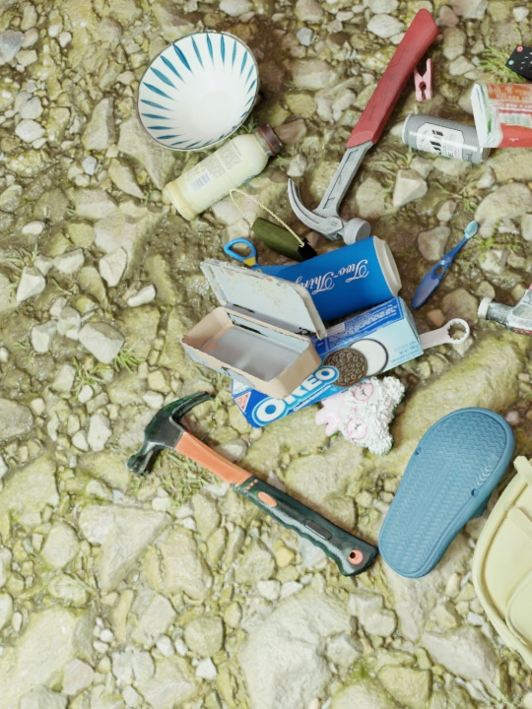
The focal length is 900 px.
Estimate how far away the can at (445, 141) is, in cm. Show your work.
Opposite edges: (402, 130), (489, 151)
Real span ~ 11.1 cm
Apparent span = sqrt((489 - 402)**2 + (151 - 130)**2) = 89 px
Distance from the camera = focal length * real span / apparent span = 900 * 11.1 / 89 = 112.2 cm
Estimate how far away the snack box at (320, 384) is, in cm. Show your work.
Opposite edges: (235, 402), (413, 322)
Real span ~ 23.0 cm
Apparent span = sqrt((413 - 235)**2 + (402 - 322)**2) = 195 px
Distance from the camera = focal length * real span / apparent span = 900 * 23.0 / 195 = 106.2 cm
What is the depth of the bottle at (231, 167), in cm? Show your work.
Opposite edges: (173, 206), (277, 135)
Real span ~ 16.6 cm
Apparent span = sqrt((277 - 173)**2 + (206 - 135)**2) = 126 px
Distance from the camera = focal length * real span / apparent span = 900 * 16.6 / 126 = 118.6 cm
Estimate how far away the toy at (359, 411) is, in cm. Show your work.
Opposite edges: (315, 415), (394, 415)
Real span ~ 9.3 cm
Apparent span = 394 - 315 = 79 px
Distance from the camera = focal length * real span / apparent span = 900 * 9.3 / 79 = 105.9 cm
